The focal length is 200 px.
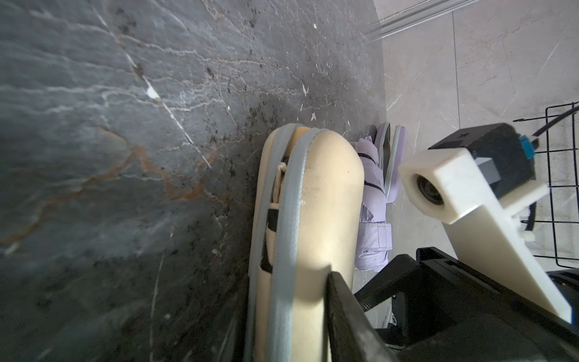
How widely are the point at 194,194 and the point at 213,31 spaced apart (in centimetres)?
7.6

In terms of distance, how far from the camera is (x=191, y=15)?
3.57 inches

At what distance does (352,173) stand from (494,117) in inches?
26.48

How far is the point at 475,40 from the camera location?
21.29 inches

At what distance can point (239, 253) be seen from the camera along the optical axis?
108 mm

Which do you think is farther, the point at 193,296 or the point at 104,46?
the point at 193,296

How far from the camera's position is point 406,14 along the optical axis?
0.59 metres

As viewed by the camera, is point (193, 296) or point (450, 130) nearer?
point (193, 296)

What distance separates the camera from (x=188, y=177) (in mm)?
86

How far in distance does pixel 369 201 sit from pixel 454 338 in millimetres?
175

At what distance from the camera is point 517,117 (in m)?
0.50

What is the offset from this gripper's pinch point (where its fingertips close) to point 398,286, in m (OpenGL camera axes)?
(0.072, -0.019, -0.037)

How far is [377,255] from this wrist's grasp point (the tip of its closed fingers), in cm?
19.1

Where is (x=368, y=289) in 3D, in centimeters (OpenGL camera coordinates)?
(5.3, -7.3, -13.5)

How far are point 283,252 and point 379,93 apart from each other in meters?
0.55

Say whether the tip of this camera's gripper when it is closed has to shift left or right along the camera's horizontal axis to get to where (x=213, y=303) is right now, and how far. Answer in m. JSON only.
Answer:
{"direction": "left", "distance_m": 0.035}

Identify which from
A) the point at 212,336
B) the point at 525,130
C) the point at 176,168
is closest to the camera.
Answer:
the point at 212,336

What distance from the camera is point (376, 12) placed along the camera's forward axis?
58.3cm

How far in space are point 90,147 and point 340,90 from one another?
25.6cm

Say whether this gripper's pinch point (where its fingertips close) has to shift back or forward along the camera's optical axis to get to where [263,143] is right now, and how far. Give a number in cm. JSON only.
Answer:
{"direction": "forward", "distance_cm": 3.2}

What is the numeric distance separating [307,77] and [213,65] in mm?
106

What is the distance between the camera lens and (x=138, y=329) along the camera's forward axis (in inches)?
2.70

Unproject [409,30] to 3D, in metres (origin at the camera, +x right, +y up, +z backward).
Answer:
(0.370, 0.408, -0.619)

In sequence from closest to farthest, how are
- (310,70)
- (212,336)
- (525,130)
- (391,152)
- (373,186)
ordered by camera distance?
(212,336)
(310,70)
(373,186)
(391,152)
(525,130)

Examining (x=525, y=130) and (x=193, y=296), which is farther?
(x=525, y=130)

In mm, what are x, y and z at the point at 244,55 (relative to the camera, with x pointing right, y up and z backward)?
(-26, 64, -117)

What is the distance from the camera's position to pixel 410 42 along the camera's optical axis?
2.032 ft
